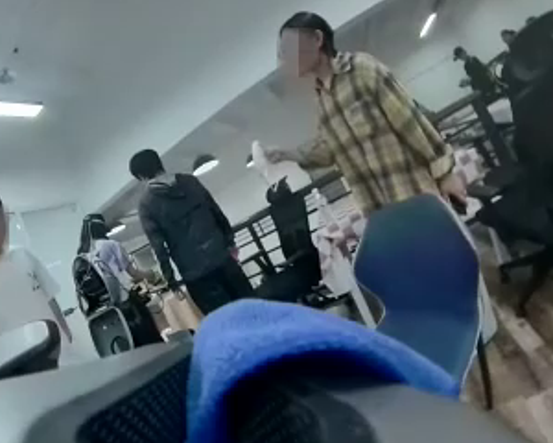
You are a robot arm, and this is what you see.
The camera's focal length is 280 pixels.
the chair near 421,268 depth from viewpoint ... 3.1ft.
the spot at 334,115 depth from viewpoint ... 3.6ft.
distance from camera to the spot at 74,80 ... 8.7ft.
